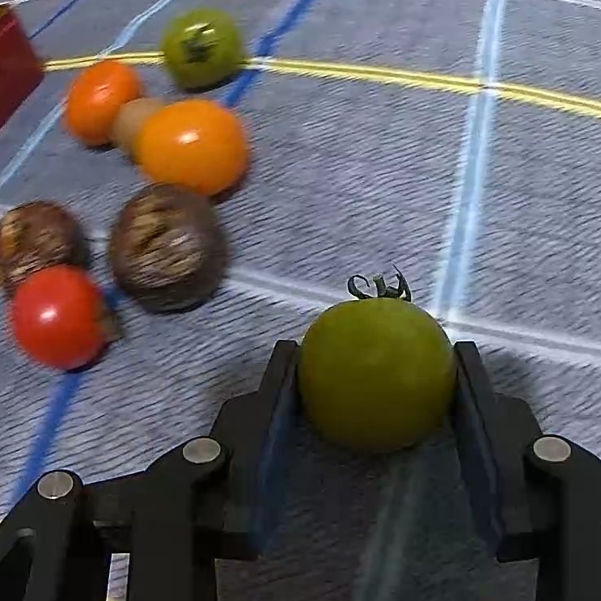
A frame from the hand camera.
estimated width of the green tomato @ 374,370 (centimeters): 3
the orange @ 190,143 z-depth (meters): 0.15
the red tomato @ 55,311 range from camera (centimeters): 12
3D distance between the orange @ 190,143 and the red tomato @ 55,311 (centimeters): 7
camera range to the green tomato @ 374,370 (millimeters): 95
